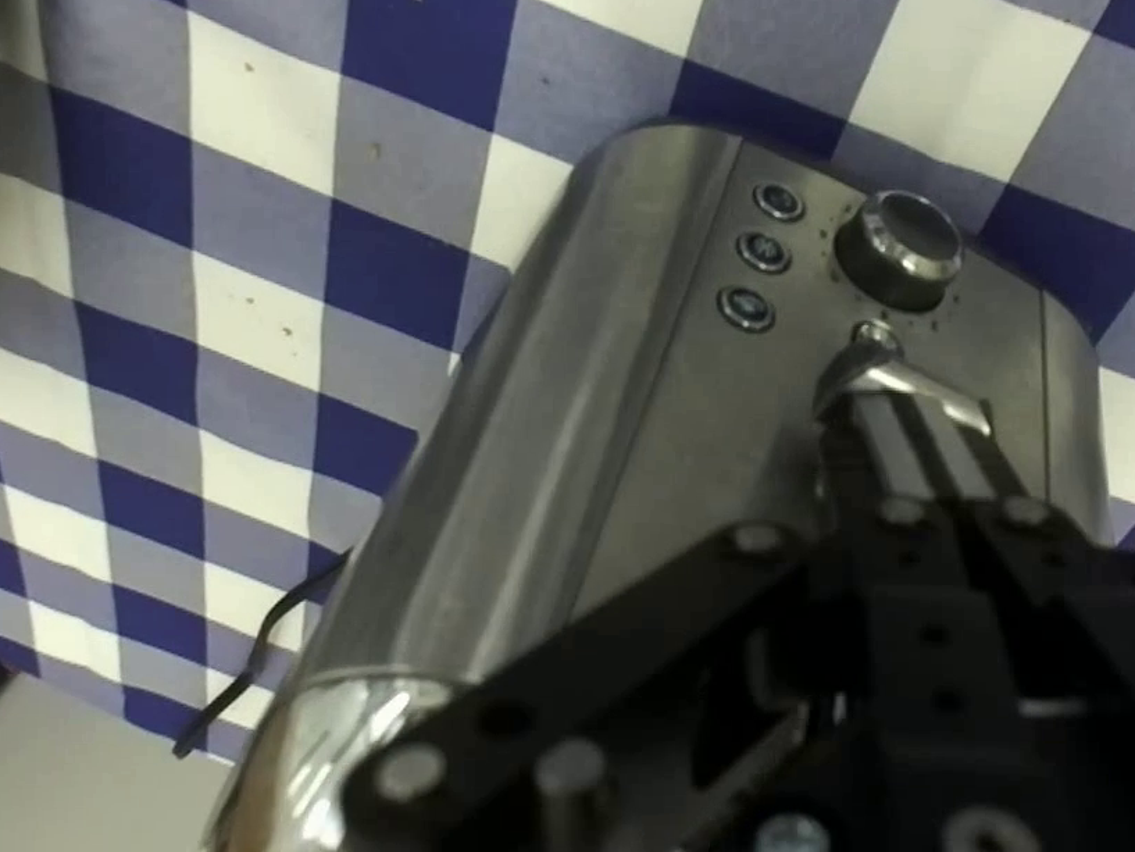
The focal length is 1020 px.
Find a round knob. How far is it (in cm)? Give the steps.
Location: (896, 245)
Endpoints: (850, 218), (951, 280)
Apparent size = sqrt((951 - 850)**2 + (280 - 218)**2) = 119 px
Actual size ~ 2.5 cm
Depth = focal length * actual size / apparent size = 1020 * 2.5 / 119 = 21.4 cm
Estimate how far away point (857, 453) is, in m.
0.16
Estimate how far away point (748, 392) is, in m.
0.18
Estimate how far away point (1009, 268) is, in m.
0.24
